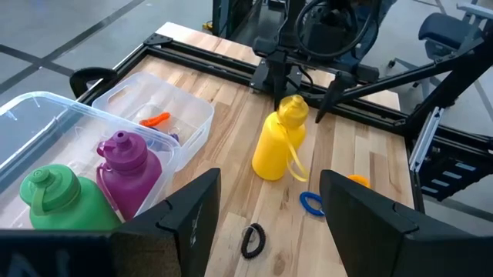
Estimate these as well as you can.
Q1. Viewed from the camera, which direction does the cap seen at (50, 185) move if it trades places with the purple bottle seen at (129, 173): left or right? Format: JSON
A1. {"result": "right"}

Q2. If the wrist turned the camera away from the cap seen at (50, 185), would it be turning left or right? Format: JSON
A2. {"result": "right"}

Q3. If the purple bottle seen at (129, 173) were slid straight up to the top edge of the photo, would it still be in the right half? Format: JSON
A3. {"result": "no"}

